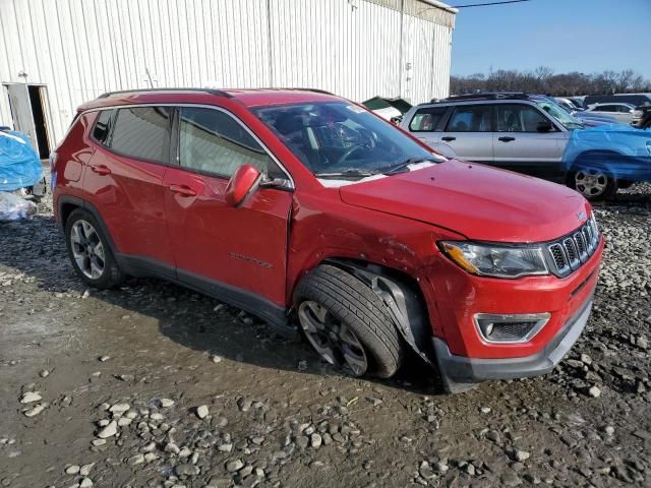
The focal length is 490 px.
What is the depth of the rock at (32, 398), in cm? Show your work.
Edges: (20, 400), (41, 397)
Physical size ≈ 12.9 cm
Apparent size = √((41 - 20)² + (400 - 397)²) = 21 px
Depth = focal length · physical size / apparent size = 490 · 12.9 / 21 = 301.0 cm
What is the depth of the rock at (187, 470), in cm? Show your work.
Edges: (174, 469), (200, 469)
Physical size ≈ 11.9 cm
Apparent size = 200 - 174 = 26 px
Depth = focal length · physical size / apparent size = 490 · 11.9 / 26 = 224.3 cm
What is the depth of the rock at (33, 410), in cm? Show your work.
Edges: (25, 415), (46, 404)
Physical size ≈ 13.6 cm
Apparent size = √((46 - 25)² + (415 - 404)²) = 24 px
Depth = focal length · physical size / apparent size = 490 · 13.6 / 24 = 277.7 cm
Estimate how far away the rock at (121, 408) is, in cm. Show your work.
Edges: (109, 408), (130, 407)
Physical size ≈ 12.1 cm
Apparent size = √((130 - 109)² + (408 - 407)²) = 21 px
Depth = focal length · physical size / apparent size = 490 · 12.1 / 21 = 282.3 cm
